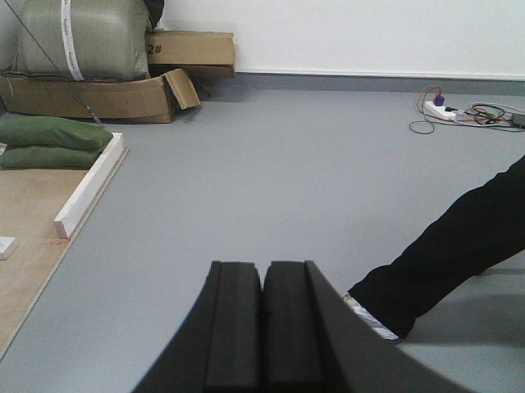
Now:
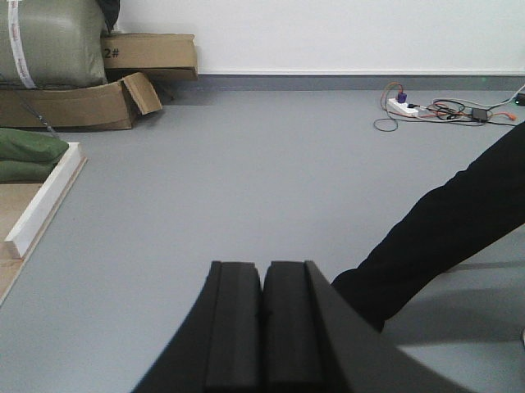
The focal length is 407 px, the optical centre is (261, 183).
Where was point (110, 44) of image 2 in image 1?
[153, 41]
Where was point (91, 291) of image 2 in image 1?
[131, 272]
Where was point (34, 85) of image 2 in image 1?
[82, 78]
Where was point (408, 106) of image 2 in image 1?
[446, 109]
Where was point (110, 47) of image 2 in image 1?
[153, 43]
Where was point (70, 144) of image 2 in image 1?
[114, 134]
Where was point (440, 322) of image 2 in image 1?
[472, 323]
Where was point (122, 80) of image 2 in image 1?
[164, 75]
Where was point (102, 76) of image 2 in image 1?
[145, 71]
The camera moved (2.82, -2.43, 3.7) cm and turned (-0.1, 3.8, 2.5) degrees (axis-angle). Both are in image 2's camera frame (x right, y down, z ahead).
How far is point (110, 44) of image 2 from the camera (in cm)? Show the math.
Same point in image 1: (153, 41)
Lens distortion: small
Corrected for the turn = (153, 41) rotated by (0.1, -3.8, -2.5) degrees = (117, 43)
Disparity in x = 117 - 110 = 7 px, too small to triangulate
Estimated depth ≈ 220.8 cm
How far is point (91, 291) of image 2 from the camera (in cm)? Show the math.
Same point in image 1: (131, 272)
Lens distortion: small
Corrected for the turn = (131, 272) rotated by (0.1, -3.8, -2.5) degrees = (105, 280)
Disparity in x = 105 - 91 = 14 px
Pixels from centre = 105 - 261 = -156 px
Depth = (focal length * move right - pixels from centre * move ahead) / disparity = (407 * 2.82 - (-156) * 3.7) / 14 = (1147.74 - (-577.2)) / 14 = 1724.94 / 14 = 123.2 cm
